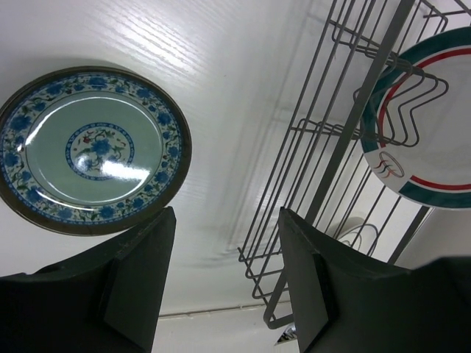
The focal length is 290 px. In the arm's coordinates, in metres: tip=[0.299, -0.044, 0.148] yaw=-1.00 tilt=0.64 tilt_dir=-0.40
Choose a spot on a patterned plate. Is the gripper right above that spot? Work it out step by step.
Patterned plate: at (96, 143)
Going straight down, the gripper lands at: (145, 129)
Gap right in the image ≈ -0.041 m
Gap up in the image ≈ -0.005 m
Image right, in the arm's axes = (cos(yaw), sin(yaw)) = (cos(-1.00), sin(-1.00)) = (0.540, -0.841)
Image up, in the arm's axes = (-sin(yaw), cos(yaw)) = (0.841, 0.540)
Move = gap right × image right + gap up × image up = -0.041 × (0.540, -0.841) + (-0.005) × (0.841, 0.540) = (-0.026, 0.032) m
Target = tip + move = (0.299, -0.044) + (-0.026, 0.032) = (0.273, -0.012) m
Distance to move = √((-0.026)² + 0.032²) = 0.041 m
Lined up (within 0.02 m)? 0.041 ≥ 0.02, so no
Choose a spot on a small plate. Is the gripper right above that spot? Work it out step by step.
Small plate: at (429, 172)
Going straight down, the gripper lands at: (145, 129)
Gap right in the image ≈ 0.293 m
Gap up in the image ≈ -0.078 m
Image right, in the arm's axes = (cos(yaw), sin(yaw)) = (cos(-1.00), sin(-1.00)) = (0.540, -0.841)
Image up, in the arm's axes = (-sin(yaw), cos(yaw)) = (0.841, 0.540)
Move = gap right × image right + gap up × image up = 0.293 × (0.540, -0.841) + (-0.078) × (0.841, 0.540) = (0.093, -0.289) m
Target = tip + move = (0.299, -0.044) + (0.093, -0.289) = (0.392, -0.333) m
Distance to move = √(0.093² + (-0.289)²) = 0.304 m
Lined up (within 0.02 m)? 0.304 ≥ 0.02, so no
